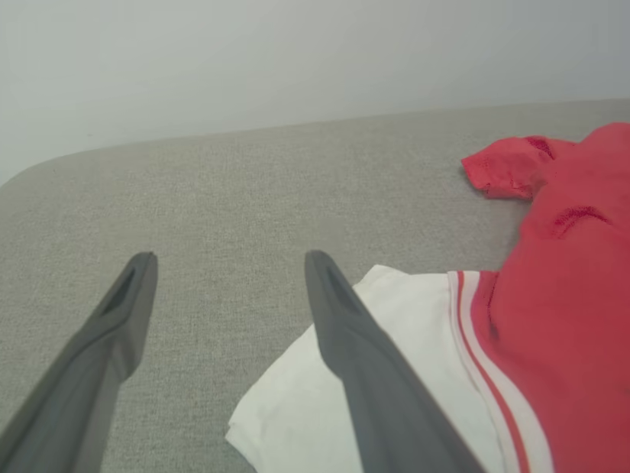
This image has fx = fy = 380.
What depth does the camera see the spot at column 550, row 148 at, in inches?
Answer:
12.6 inches.
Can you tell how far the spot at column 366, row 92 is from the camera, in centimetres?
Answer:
64.2 centimetres.
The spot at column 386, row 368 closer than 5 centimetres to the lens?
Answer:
No.
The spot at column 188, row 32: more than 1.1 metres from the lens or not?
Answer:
No.
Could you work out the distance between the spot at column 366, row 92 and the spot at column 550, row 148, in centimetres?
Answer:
37.6 centimetres.
